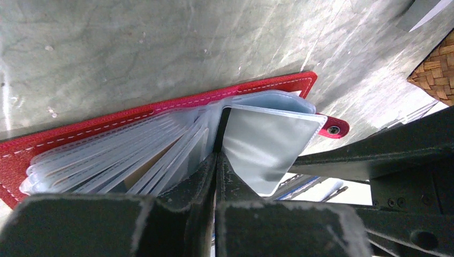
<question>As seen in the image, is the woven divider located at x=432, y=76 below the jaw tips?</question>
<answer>no</answer>
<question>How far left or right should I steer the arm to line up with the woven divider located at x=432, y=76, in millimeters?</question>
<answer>234 millimeters right</answer>
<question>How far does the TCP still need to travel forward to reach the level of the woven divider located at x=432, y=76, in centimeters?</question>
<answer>12.8 centimeters</answer>
